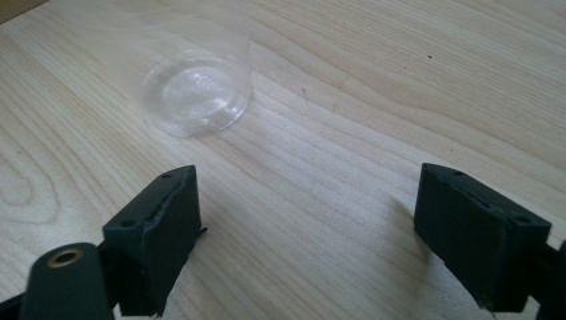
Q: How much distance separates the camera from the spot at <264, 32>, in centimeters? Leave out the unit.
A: 15.3
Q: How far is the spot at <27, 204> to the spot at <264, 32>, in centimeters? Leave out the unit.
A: 12.8
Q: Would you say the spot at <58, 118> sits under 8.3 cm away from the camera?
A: No
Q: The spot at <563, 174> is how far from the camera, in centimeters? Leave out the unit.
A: 11.2
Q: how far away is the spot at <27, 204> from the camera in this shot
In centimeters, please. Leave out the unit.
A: 10.7
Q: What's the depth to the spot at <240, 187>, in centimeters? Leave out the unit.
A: 11.0
